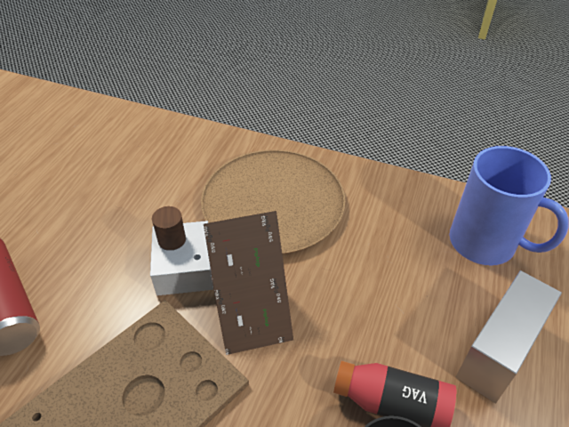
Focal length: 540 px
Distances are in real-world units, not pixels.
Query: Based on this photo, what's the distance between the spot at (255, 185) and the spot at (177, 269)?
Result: 182 mm
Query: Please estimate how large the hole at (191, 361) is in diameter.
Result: 21 mm
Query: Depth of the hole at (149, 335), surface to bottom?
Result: 4 mm
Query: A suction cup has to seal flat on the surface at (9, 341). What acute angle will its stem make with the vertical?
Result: 90 degrees
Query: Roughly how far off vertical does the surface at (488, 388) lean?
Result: 0 degrees
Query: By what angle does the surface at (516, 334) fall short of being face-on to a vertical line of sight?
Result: 0 degrees
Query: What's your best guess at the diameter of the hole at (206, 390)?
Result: 21 mm
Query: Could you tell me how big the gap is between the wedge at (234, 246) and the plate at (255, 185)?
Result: 32 mm
